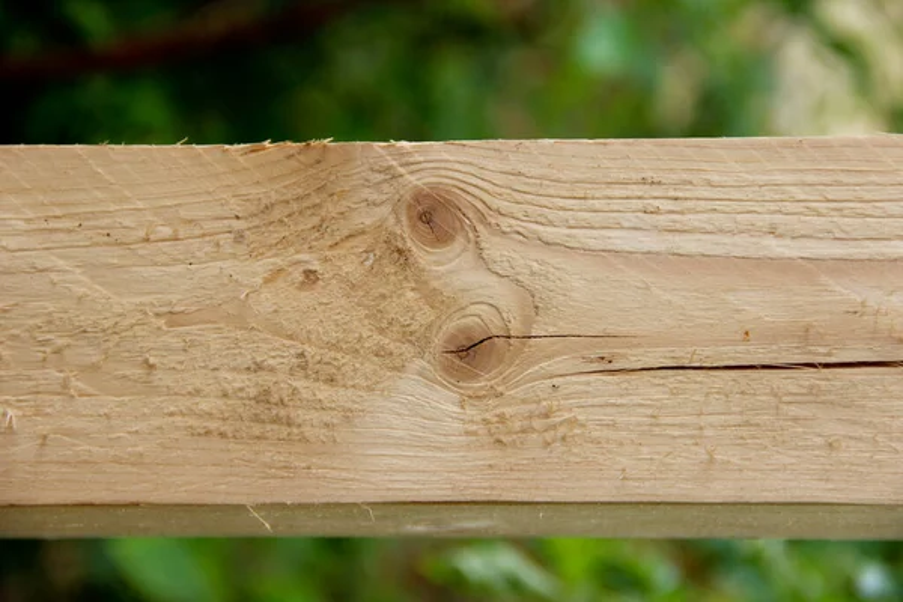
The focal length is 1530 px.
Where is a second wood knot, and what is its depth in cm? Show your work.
Position in the image: (474, 345)
Edges: (455, 383), (494, 307)
Apparent size = √((494 − 455)² + (383 − 307)²) = 85 px
Actual size ≈ 2.1 cm
Distance = focal length × actual size ÷ apparent size = 1530 × 2.1 ÷ 85 = 37.8 cm
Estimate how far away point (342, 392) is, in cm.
37.8
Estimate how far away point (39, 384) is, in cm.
38.1
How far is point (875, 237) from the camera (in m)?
0.38
